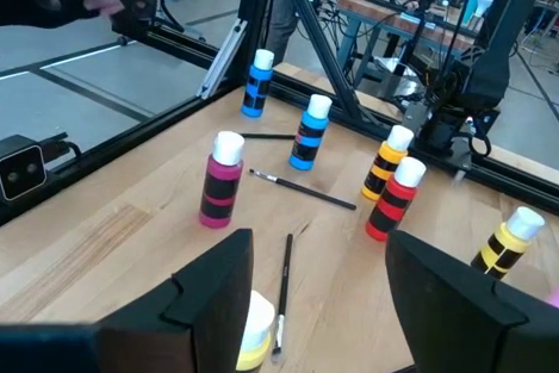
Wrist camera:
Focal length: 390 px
<question>If the image were rotated 180 degrees, which side of the yellow bottle @ (393, 148) would the pink black-banded bottle @ (224, 161) be on, right or left?</question>
<answer>Right</answer>
<question>From the camera's view, is it untrue that the yellow bottle @ (393, 148) is not to the right of the pink black-banded bottle @ (224, 161)?</question>
<answer>Yes</answer>
